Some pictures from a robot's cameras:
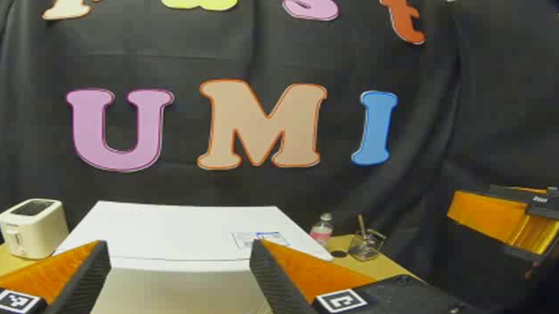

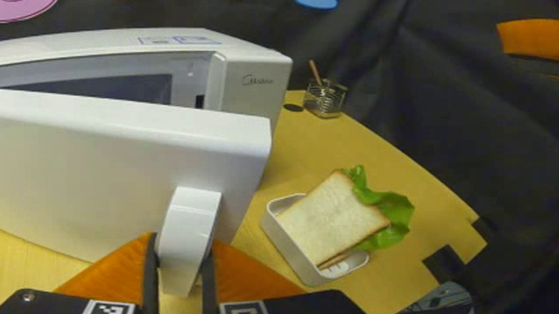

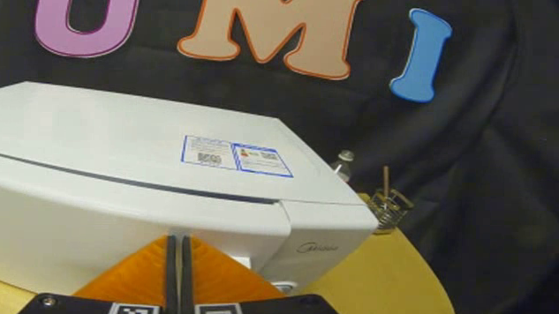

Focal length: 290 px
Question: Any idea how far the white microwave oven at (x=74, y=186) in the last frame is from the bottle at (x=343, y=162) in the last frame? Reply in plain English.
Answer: Between the white microwave oven at (x=74, y=186) in the last frame and the bottle at (x=343, y=162) in the last frame, the distance is 48.6 cm.

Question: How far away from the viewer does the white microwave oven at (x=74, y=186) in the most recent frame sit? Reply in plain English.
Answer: Relative to the camera, the white microwave oven at (x=74, y=186) in the most recent frame sits at a depth of 11.6 cm.

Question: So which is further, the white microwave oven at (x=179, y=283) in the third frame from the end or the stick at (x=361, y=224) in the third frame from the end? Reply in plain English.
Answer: Seen from the camera, of the white microwave oven at (x=179, y=283) in the third frame from the end and the stick at (x=361, y=224) in the third frame from the end the further one is the stick.

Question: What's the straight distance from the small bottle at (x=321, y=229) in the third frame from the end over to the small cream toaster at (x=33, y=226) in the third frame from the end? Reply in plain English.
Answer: A straight line from the small bottle at (x=321, y=229) in the third frame from the end to the small cream toaster at (x=33, y=226) in the third frame from the end would be 73.7 cm long.

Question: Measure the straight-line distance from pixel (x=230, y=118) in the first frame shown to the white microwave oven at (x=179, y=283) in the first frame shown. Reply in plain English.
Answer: Going straight from pixel (x=230, y=118) in the first frame shown to the white microwave oven at (x=179, y=283) in the first frame shown covers 51.5 cm.

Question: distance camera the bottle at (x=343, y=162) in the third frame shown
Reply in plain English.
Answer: Measured from the camera, the bottle at (x=343, y=162) in the third frame shown is 54.4 cm away.

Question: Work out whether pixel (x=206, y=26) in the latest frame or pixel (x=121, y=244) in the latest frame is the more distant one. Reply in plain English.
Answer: Of pixel (x=206, y=26) in the latest frame and pixel (x=121, y=244) in the latest frame, the more remote from the camera is pixel (x=206, y=26) in the latest frame.

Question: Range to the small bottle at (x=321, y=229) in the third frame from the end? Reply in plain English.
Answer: The camera is separated from the small bottle at (x=321, y=229) in the third frame from the end by 75.5 cm.

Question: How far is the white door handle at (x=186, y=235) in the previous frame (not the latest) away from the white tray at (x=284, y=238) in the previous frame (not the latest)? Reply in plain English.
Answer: The white door handle at (x=186, y=235) in the previous frame (not the latest) and the white tray at (x=284, y=238) in the previous frame (not the latest) sit about 22.7 cm from each other.

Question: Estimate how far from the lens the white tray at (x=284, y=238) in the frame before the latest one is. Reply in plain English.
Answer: The white tray at (x=284, y=238) in the frame before the latest one lies at roughly 31.9 cm from the camera.

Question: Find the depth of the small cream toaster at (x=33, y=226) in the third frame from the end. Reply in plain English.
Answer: From where the picture was taken, the small cream toaster at (x=33, y=226) in the third frame from the end is about 45.2 cm away.

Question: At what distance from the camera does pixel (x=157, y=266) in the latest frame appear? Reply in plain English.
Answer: From where the picture was taken, pixel (x=157, y=266) in the latest frame is about 10.3 cm away.

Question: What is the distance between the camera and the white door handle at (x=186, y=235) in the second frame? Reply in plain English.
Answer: The range from the camera to the white door handle at (x=186, y=235) in the second frame is 10.9 cm.

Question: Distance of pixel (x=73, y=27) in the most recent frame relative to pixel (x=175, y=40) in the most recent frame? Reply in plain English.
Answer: As the crow flies, pixel (x=175, y=40) in the most recent frame to pixel (x=73, y=27) in the most recent frame is 23.4 cm.

